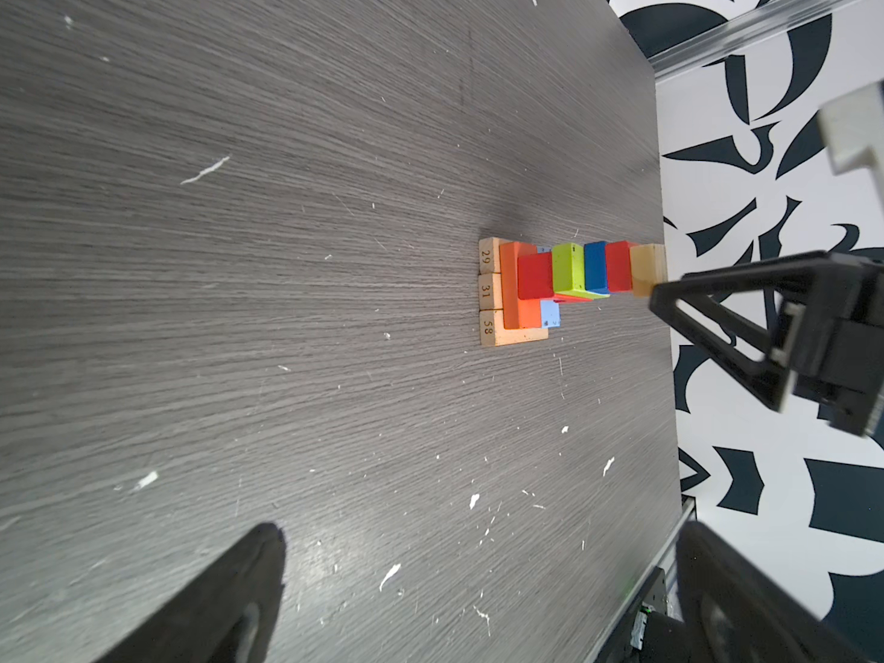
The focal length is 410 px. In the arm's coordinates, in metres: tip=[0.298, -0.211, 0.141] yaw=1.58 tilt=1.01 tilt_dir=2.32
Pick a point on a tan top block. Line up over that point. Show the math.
Tan top block: at (648, 269)
Going straight down, the gripper lands at: (247, 472)
Offset right in the picture ≈ 0.176 m
Offset up in the picture ≈ 0.097 m
Picture right, in the arm's axes = (cos(yaw), sin(yaw)) = (cos(1.58), sin(1.58)) = (-0.009, 1.000)
Picture up, in the arm's axes = (-sin(yaw), cos(yaw)) = (-1.000, -0.009)
Move = offset right × picture right + offset up × picture up = 0.176 × (-0.009, 1.000) + 0.097 × (-1.000, -0.009) = (-0.099, 0.175) m
New position = tip + move = (0.298, -0.211) + (-0.099, 0.175) = (0.199, -0.036) m
Distance to move = √((-0.099)² + 0.175²) = 0.201 m
Lined up already (within 0.02 m)? 0.201 ≥ 0.02, so no
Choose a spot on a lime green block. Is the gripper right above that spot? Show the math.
Lime green block: at (568, 274)
Going straight down, the gripper lands at: (247, 472)
Offset right in the picture ≈ 0.158 m
Offset up in the picture ≈ 0.099 m
Picture right, in the arm's axes = (cos(yaw), sin(yaw)) = (cos(1.58), sin(1.58)) = (-0.009, 1.000)
Picture up, in the arm's axes = (-sin(yaw), cos(yaw)) = (-1.000, -0.009)
Move = offset right × picture right + offset up × picture up = 0.158 × (-0.009, 1.000) + 0.099 × (-1.000, -0.009) = (-0.100, 0.157) m
New position = tip + move = (0.298, -0.211) + (-0.100, 0.157) = (0.198, -0.054) m
Distance to move = √((-0.100)² + 0.157²) = 0.186 m
Lined up (within 0.02 m)? 0.186 ≥ 0.02, so no
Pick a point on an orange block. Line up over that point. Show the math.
Orange block: at (513, 297)
Going straight down, the gripper lands at: (247, 472)
Offset right in the picture ≈ 0.161 m
Offset up in the picture ≈ 0.091 m
Picture right, in the arm's axes = (cos(yaw), sin(yaw)) = (cos(1.58), sin(1.58)) = (-0.009, 1.000)
Picture up, in the arm's axes = (-sin(yaw), cos(yaw)) = (-1.000, -0.009)
Move = offset right × picture right + offset up × picture up = 0.161 × (-0.009, 1.000) + 0.091 × (-1.000, -0.009) = (-0.092, 0.160) m
New position = tip + move = (0.298, -0.211) + (-0.092, 0.160) = (0.206, -0.051) m
Distance to move = √((-0.092)² + 0.160²) = 0.185 m
Lined up already (within 0.02 m)? 0.185 ≥ 0.02, so no
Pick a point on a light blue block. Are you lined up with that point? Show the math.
Light blue block: at (551, 313)
Going straight down, the gripper lands at: (247, 472)
Offset right in the picture ≈ 0.207 m
Offset up in the picture ≈ 0.084 m
Picture right, in the arm's axes = (cos(yaw), sin(yaw)) = (cos(1.58), sin(1.58)) = (-0.009, 1.000)
Picture up, in the arm's axes = (-sin(yaw), cos(yaw)) = (-1.000, -0.009)
Move = offset right × picture right + offset up × picture up = 0.207 × (-0.009, 1.000) + 0.084 × (-1.000, -0.009) = (-0.086, 0.206) m
New position = tip + move = (0.298, -0.211) + (-0.086, 0.206) = (0.212, -0.005) m
Distance to move = √((-0.086)² + 0.206²) = 0.223 m
Lined up (within 0.02 m)? 0.223 ≥ 0.02, so no
